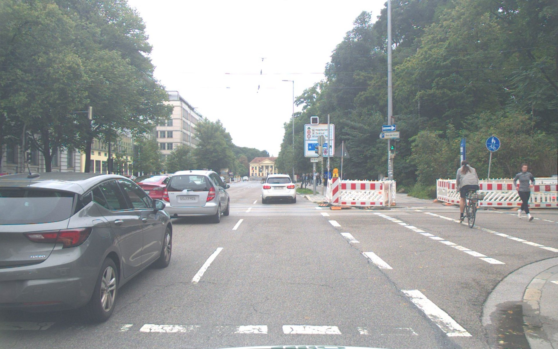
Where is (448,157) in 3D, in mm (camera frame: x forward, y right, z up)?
(27774, 9779, 798)

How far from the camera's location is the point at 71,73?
87.9 feet

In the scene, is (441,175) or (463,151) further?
(441,175)

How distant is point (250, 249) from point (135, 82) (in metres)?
35.4

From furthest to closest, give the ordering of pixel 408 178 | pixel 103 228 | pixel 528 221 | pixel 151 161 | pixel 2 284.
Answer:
pixel 151 161, pixel 408 178, pixel 528 221, pixel 103 228, pixel 2 284

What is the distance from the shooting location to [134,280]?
5671mm

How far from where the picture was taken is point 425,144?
29.3 metres

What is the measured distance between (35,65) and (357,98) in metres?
27.5

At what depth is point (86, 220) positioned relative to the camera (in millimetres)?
4421

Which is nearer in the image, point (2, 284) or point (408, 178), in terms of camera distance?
point (2, 284)

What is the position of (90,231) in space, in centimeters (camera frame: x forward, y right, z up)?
(448, -185, -54)

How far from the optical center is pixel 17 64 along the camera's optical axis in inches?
1086

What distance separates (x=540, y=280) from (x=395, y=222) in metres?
7.52

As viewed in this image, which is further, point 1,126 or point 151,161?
point 151,161

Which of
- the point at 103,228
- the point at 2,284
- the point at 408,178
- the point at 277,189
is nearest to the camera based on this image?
the point at 2,284

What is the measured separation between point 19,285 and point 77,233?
67 centimetres

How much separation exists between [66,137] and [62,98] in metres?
13.5

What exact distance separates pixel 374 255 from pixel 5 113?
89.5 ft

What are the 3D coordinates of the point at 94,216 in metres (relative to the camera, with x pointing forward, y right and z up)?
(4.62, -1.86, -0.42)

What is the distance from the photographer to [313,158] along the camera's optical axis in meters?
36.8

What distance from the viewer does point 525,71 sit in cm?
2776

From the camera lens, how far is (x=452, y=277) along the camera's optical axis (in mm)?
7130

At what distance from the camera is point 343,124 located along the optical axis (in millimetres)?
44394
